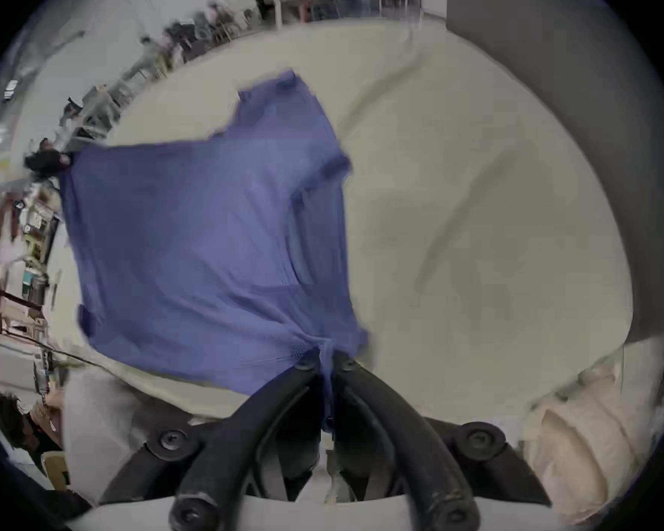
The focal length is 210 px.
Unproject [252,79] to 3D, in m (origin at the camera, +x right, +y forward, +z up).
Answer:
(-0.201, 0.385, 0.479)

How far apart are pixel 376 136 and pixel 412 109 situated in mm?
113

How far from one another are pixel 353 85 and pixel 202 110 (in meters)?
0.363

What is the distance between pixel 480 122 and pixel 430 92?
0.120m

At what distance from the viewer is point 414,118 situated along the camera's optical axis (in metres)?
0.286

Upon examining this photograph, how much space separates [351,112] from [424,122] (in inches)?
4.88

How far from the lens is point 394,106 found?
0.297 metres

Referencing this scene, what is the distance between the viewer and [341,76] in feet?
1.136

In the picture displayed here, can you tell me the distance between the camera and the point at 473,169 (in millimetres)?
255

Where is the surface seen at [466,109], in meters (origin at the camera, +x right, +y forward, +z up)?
(0.266, 0.289, 0.300)

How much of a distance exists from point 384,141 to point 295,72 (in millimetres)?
342

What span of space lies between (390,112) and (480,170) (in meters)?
0.174

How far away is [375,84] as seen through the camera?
32.5 centimetres

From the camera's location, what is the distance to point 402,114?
29.0 centimetres

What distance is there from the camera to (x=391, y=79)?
1.086ft

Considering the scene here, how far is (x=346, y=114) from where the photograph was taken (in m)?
0.297

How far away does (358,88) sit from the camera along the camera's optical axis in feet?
1.056

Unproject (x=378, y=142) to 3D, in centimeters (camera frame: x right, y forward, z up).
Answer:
(7.0, 27.4, 17.8)
